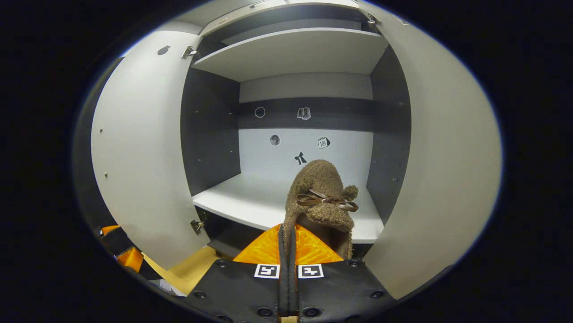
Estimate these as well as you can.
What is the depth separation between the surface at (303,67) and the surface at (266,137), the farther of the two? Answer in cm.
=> Something like 15.5 centimetres.
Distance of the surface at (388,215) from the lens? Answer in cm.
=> About 21.2 centimetres.
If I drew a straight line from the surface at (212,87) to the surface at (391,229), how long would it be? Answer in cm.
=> Approximately 59.0 centimetres.
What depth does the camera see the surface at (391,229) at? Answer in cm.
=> Around 15.7 centimetres.
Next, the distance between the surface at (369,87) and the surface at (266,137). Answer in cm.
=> Looks like 41.5 centimetres.
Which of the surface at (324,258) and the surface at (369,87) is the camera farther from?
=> the surface at (369,87)
